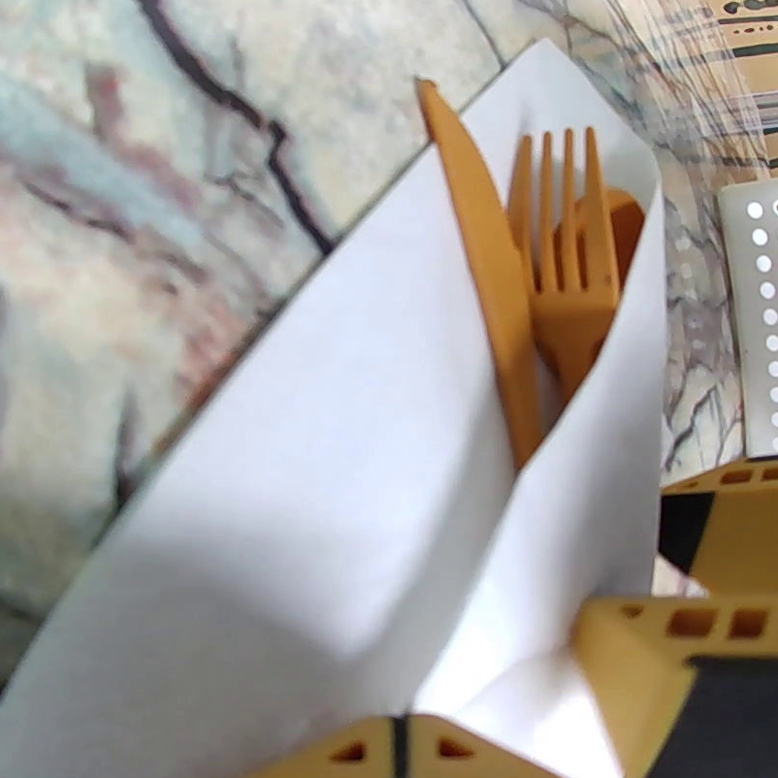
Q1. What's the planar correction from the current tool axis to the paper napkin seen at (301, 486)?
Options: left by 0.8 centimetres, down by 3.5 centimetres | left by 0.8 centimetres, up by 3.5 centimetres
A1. left by 0.8 centimetres, up by 3.5 centimetres

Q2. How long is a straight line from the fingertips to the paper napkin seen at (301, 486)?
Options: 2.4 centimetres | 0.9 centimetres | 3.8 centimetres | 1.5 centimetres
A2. 3.8 centimetres

